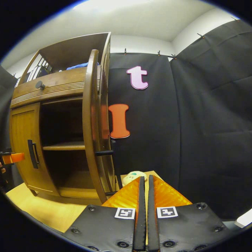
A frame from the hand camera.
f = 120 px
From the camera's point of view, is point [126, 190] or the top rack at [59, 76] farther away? I think the top rack at [59, 76].
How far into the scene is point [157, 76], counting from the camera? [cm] Point [157, 76] sits about 113.4 cm away.
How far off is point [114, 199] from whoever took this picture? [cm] Maybe 8.5 cm.
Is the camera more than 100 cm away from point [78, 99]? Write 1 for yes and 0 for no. 0
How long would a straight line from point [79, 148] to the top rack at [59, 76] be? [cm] ~39.1 cm
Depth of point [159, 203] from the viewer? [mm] Around 70 mm.
